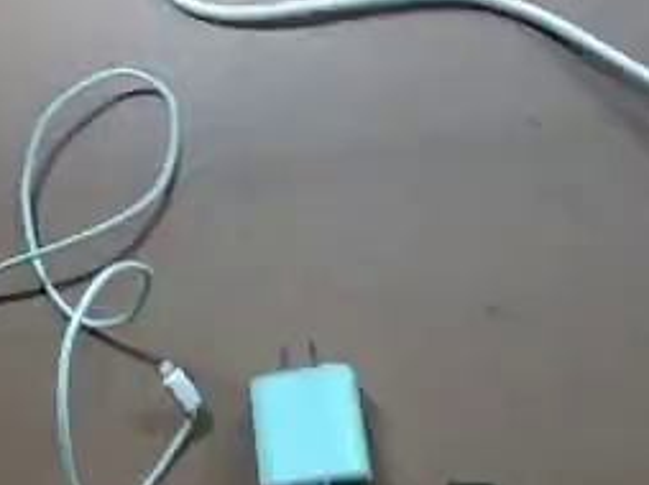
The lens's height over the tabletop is 40.6 centimeters.
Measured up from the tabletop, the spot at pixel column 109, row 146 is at 0.0 centimeters.
